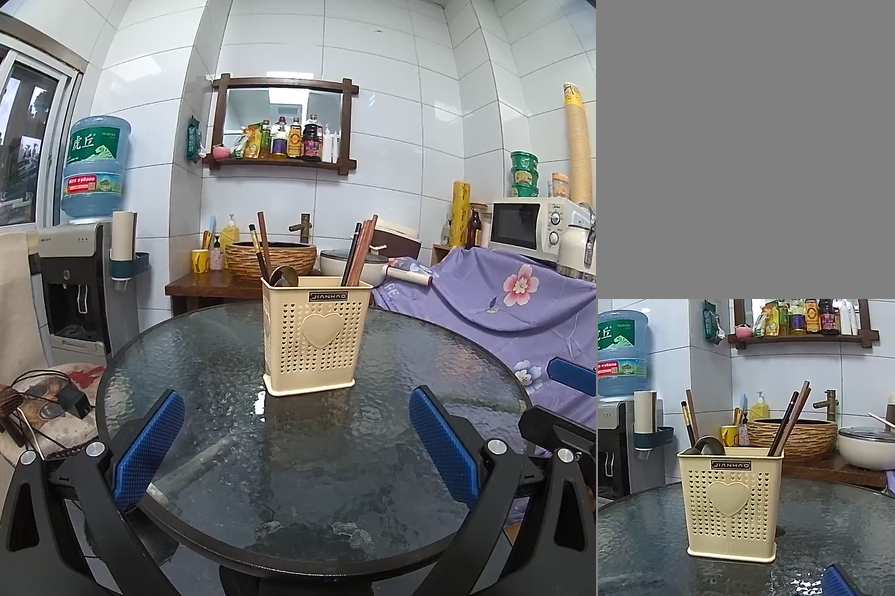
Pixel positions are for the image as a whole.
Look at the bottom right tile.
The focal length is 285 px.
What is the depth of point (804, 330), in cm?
114.6
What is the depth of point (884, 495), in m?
0.640
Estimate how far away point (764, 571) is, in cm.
37.5
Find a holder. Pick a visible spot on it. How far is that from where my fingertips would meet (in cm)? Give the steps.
Where the fingertips would meet: pixel (709, 563), depth ≈ 12.9 cm
Holder: pixel (732, 504), depth ≈ 38.5 cm
Forward = object depth − fingertip depth = 38.5 − 12.9 = 25.6 cm
Right of the fingertips ≈ 3.4 cm
Down from the fingertips ≈ -1.0 cm
Straight-line distance = √(forward² + right² + down²) = √(25.6² + 3.4² + (-1.0)²) = 25.8 cm
